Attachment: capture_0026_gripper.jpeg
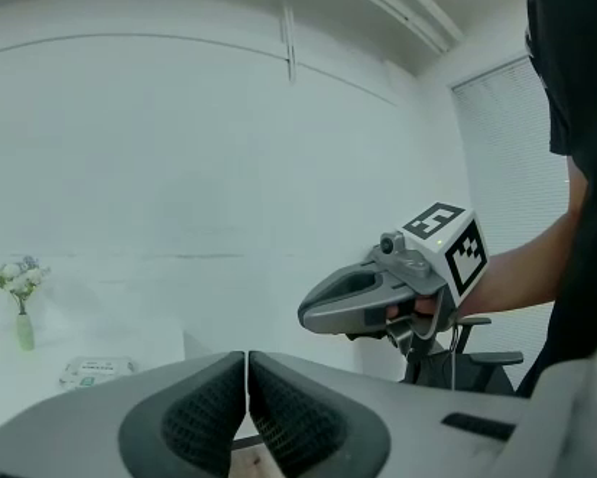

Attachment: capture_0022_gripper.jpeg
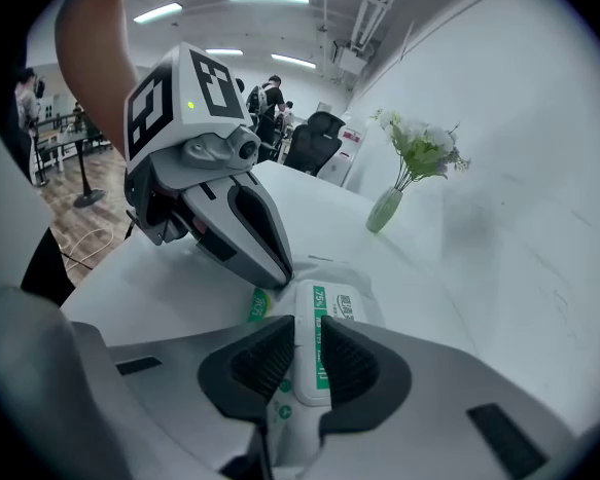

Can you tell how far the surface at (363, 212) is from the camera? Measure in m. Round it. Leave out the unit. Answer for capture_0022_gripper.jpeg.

0.51

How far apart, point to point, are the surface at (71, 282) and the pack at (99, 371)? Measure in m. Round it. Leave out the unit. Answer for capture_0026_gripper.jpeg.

0.50

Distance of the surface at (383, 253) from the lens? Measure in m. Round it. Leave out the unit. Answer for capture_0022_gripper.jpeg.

0.34

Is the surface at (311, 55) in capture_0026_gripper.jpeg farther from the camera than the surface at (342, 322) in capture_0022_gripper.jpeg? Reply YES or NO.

YES

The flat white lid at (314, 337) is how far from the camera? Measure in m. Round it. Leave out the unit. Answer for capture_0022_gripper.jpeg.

0.11

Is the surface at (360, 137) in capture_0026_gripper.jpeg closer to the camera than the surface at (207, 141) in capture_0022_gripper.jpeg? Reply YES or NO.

NO

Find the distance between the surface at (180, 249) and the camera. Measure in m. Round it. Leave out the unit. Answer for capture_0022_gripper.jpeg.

0.17

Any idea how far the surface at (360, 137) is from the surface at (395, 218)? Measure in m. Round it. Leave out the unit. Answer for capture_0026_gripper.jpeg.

0.60

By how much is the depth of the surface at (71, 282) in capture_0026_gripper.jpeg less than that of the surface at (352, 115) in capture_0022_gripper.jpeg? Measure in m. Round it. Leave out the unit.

0.84

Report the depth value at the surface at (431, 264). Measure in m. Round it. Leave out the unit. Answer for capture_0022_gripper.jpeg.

0.38

